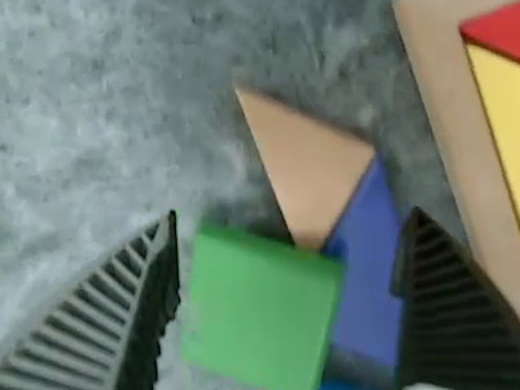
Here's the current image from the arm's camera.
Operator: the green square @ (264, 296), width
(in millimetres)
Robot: Looks like 34 millimetres.
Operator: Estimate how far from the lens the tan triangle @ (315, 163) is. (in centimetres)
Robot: Roughly 13.6 centimetres.
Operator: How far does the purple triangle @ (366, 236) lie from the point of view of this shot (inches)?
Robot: Its depth is about 5.5 inches.
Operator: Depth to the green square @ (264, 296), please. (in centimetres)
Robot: Roughly 13.8 centimetres.
